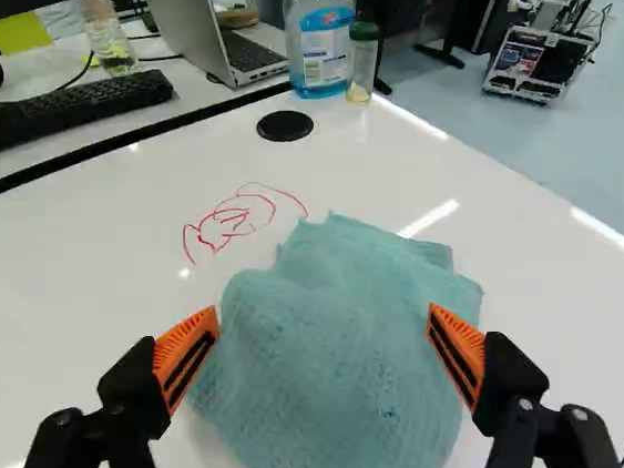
[request] Less than 6.5 inches between the lens and pixel (298, 26)? Return a boolean.
[reply] false
[request] Less than 8.1 inches between the lens and pixel (384, 187)? Return a boolean.
[reply] false
[request] Less than 11 inches between the lens and pixel (343, 324)? Return a boolean.
[reply] true
[request] Less than 220 inches between the lens and pixel (489, 62)? Return a boolean.
[reply] true
[request] Less than 3.6 inches between the lens and pixel (388, 386)? Return a boolean.
[reply] false
[request] Less than 39 inches between the lens and pixel (214, 30)? Return a boolean.
[reply] true
